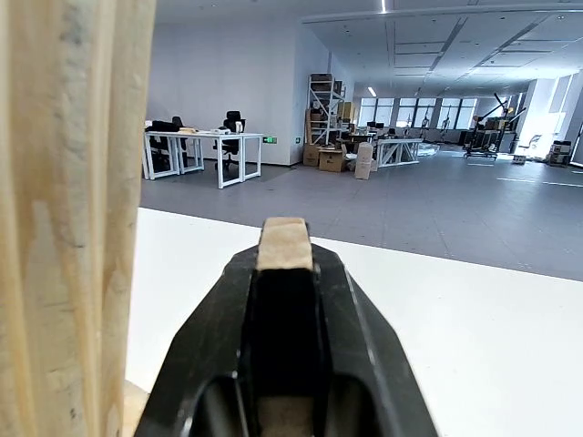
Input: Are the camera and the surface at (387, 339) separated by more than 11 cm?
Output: no
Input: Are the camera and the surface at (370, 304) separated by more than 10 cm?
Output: no
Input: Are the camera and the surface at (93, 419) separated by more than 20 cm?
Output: no
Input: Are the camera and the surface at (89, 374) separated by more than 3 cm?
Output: yes
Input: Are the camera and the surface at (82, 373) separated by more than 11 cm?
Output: no
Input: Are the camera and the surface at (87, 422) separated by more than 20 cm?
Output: no
